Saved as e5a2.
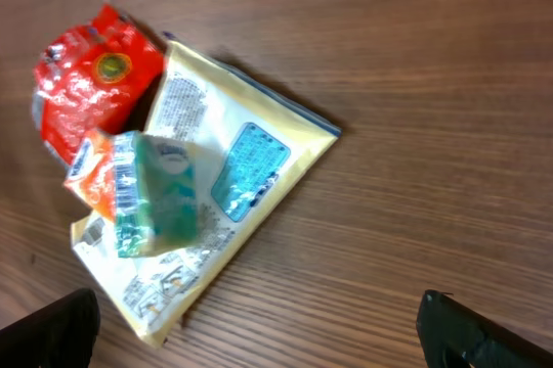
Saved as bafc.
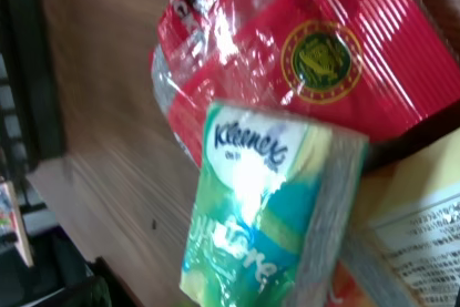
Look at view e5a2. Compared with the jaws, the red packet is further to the left in the image.
